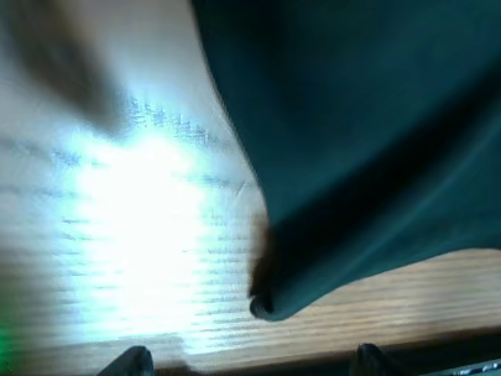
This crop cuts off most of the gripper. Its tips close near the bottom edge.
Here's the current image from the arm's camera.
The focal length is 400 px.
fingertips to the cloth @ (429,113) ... 0.119 m
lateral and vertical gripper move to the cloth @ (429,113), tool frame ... 0.069 m right, then 0.042 m up
